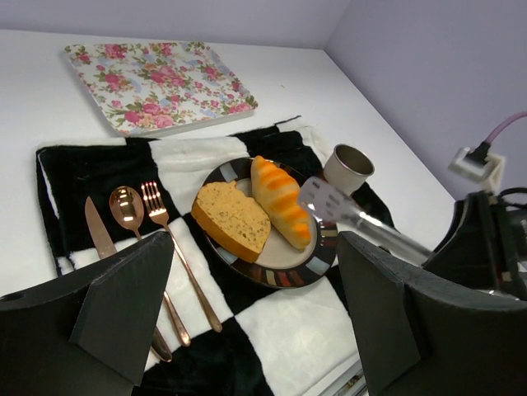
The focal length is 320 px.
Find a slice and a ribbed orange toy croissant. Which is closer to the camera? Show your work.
Slice: at (229, 216), depth ≈ 42.2 cm
Ribbed orange toy croissant: at (275, 190), depth ≈ 46.5 cm
Compare the depths: 42.2 < 46.5
Closer to the camera: slice
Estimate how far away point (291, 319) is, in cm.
41.6
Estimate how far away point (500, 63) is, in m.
0.67
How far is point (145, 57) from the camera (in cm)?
60.6
